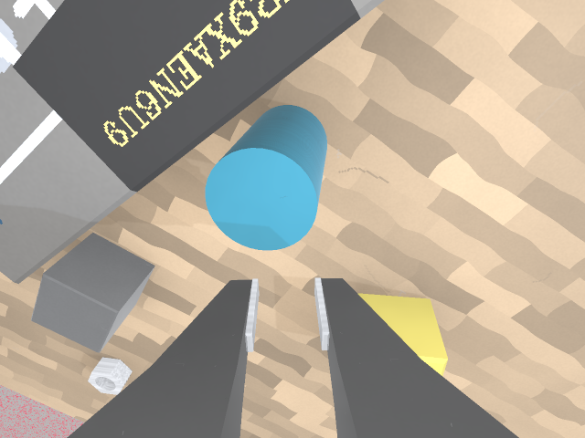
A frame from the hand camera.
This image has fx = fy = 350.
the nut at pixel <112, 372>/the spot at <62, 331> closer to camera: The spot at <62, 331>.
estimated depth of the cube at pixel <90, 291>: 5 inches.
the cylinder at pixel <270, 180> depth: 3 inches.
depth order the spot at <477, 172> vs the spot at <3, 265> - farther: The spot at <477, 172>.
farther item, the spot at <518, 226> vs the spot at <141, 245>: The spot at <141, 245>.
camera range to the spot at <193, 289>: 6 inches.
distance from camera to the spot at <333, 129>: 4 inches.
